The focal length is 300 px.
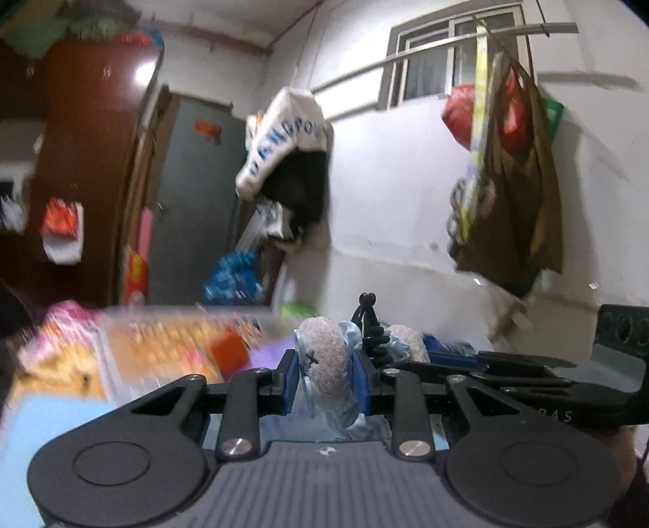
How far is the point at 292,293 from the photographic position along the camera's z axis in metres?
1.656

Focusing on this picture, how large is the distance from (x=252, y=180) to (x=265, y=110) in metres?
1.536

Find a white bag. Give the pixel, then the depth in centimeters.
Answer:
(284, 138), 119.4 centimeters

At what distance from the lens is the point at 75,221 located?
1.551 m

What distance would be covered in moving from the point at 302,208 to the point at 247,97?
206.5cm

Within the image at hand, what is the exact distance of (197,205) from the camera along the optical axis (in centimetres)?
241.5

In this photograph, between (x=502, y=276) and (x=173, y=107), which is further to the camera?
(x=173, y=107)

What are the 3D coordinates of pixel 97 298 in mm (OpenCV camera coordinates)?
(-1725, 81, 1822)

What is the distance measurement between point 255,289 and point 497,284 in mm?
1307

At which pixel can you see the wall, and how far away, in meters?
(385,195), 1.154 meters

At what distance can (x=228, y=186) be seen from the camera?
2.538 m

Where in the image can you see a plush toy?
(325, 366)

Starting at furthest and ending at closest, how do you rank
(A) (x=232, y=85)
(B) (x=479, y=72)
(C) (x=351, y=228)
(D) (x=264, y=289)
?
(A) (x=232, y=85), (D) (x=264, y=289), (C) (x=351, y=228), (B) (x=479, y=72)

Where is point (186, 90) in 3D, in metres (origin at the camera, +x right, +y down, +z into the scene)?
(-1.322, -1.881, 2.213)

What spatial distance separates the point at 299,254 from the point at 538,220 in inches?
48.99

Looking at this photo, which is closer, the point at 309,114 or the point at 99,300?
the point at 309,114

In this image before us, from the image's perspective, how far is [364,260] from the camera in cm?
123.0

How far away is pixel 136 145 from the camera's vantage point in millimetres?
1981

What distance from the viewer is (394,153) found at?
112.6 centimetres

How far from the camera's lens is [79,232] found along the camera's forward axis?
1598mm
